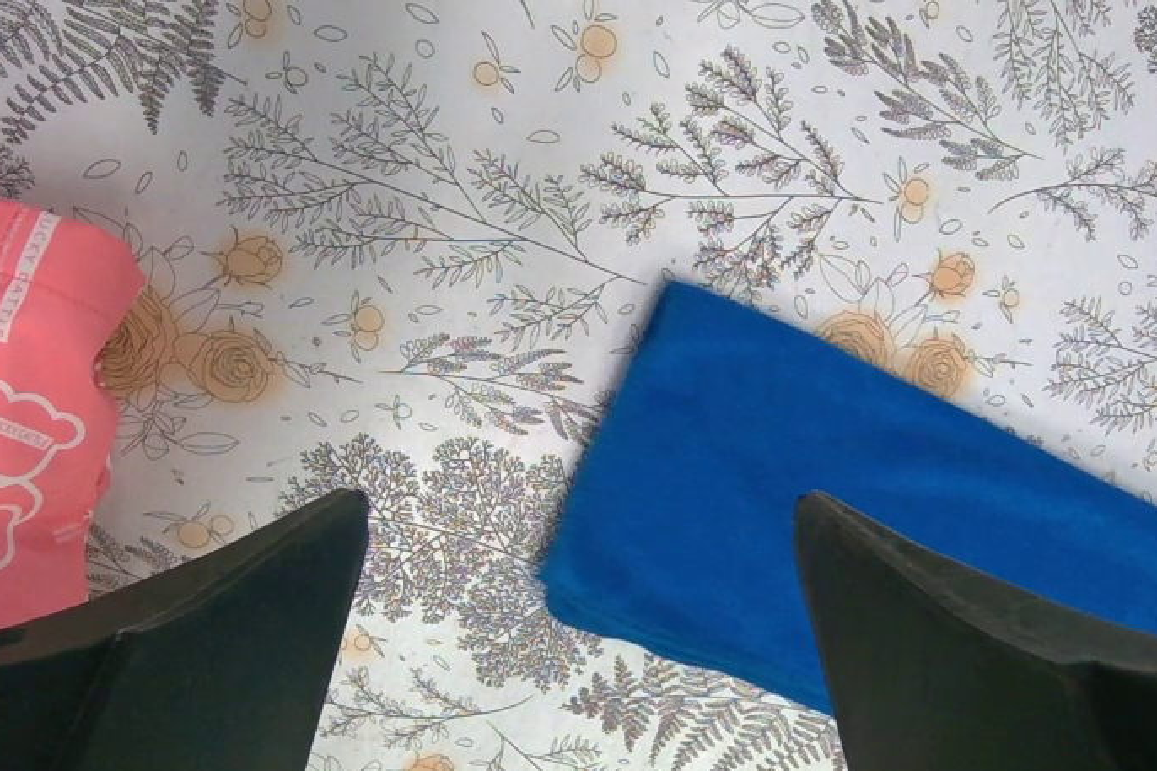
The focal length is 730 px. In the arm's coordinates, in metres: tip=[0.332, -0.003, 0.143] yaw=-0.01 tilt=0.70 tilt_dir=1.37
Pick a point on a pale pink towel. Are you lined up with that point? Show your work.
Pale pink towel: at (5, 282)
Spot straight below the gripper: (529, 397)
Gap right in the image ~ -0.149 m
Gap up in the image ~ 0.045 m
Image right, in the arm's axes = (cos(yaw), sin(yaw)) = (cos(-0.01), sin(-0.01)) = (1.000, -0.010)
Image up, in the arm's axes = (-sin(yaw), cos(yaw)) = (0.010, 1.000)
Move = gap right * image right + gap up * image up = -0.149 * (1.000, -0.010) + 0.045 * (0.010, 1.000) = (-0.149, 0.046) m
New position = tip + move = (0.332, -0.003) + (-0.149, 0.046) = (0.183, 0.043) m
Length of the move = sqrt((-0.149)**2 + 0.046**2) = 0.156 m
Lined up (within 0.02 m)? 0.156 >= 0.02, so no
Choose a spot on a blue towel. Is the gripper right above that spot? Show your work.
Blue towel: at (754, 420)
Spot straight below the gripper: (529, 397)
Gap right in the image ~ 0.090 m
Gap up in the image ~ -0.010 m
Image right, in the arm's axes = (cos(yaw), sin(yaw)) = (cos(-0.01), sin(-0.01)) = (1.000, -0.010)
Image up, in the arm's axes = (-sin(yaw), cos(yaw)) = (0.010, 1.000)
Move = gap right * image right + gap up * image up = 0.090 * (1.000, -0.010) + (-0.010) * (0.010, 1.000) = (0.090, -0.011) m
New position = tip + move = (0.332, -0.003) + (0.090, -0.011) = (0.422, -0.014) m
Length of the move = sqrt(0.090**2 + (-0.011)**2) = 0.091 m
Lined up (within 0.02 m)? 0.091 >= 0.02, so no
